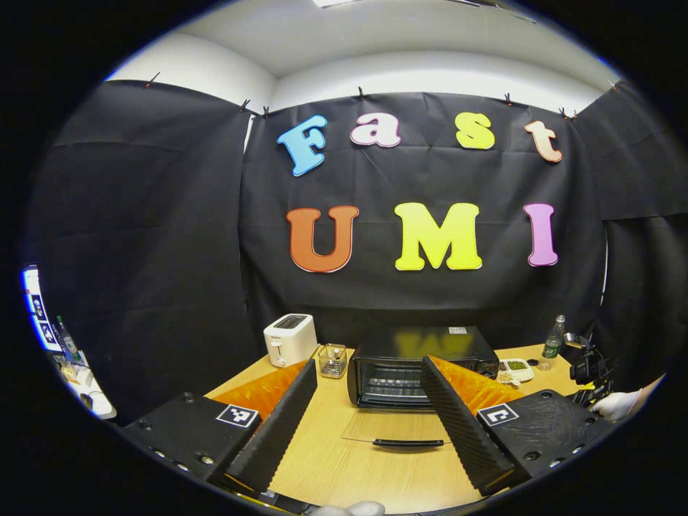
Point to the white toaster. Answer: (290, 339)
